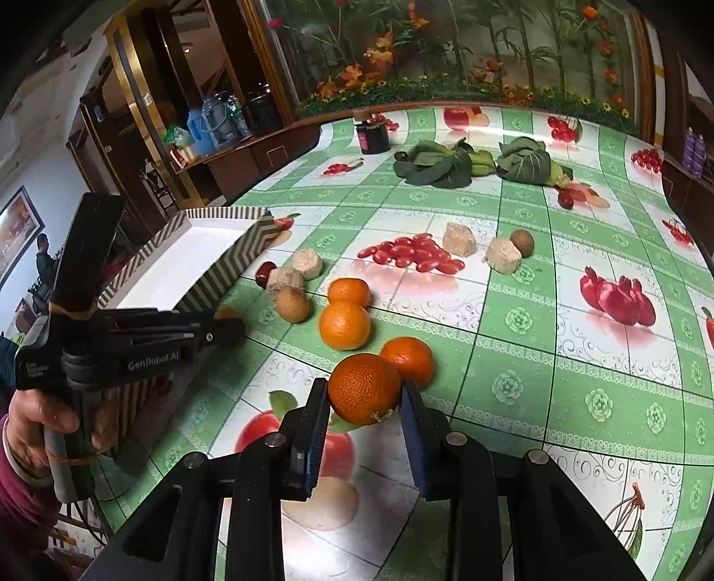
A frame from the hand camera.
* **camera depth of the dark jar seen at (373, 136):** 42cm
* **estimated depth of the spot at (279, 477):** 7cm
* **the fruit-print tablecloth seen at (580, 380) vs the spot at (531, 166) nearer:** The fruit-print tablecloth seen at (580, 380)
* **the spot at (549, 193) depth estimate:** 27cm
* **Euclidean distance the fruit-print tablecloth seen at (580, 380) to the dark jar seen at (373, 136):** 48cm
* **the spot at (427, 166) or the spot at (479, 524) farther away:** The spot at (427, 166)
